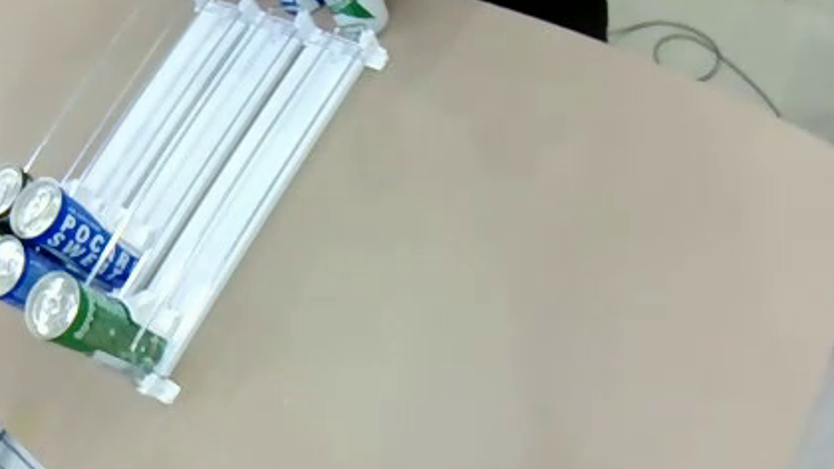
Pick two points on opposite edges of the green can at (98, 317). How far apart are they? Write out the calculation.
True span ≈ 4.8 cm
Opposite edges: (86, 352), (107, 294)
Apparent span = √((107 - 86)² + (352 - 294)²) = 62 px
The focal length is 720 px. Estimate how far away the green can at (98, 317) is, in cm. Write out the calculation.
Distance from the camera = focal length × true span / apparent span = 720 × 4.8 / 62 = 55.7 cm
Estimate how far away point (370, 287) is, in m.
0.59
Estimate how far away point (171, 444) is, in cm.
60.7
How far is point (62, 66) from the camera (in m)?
0.81
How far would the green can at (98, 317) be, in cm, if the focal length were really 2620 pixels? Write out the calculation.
Distance from the camera = focal length × true span / apparent span = 2620 × 4.8 / 62 = 202.8 cm
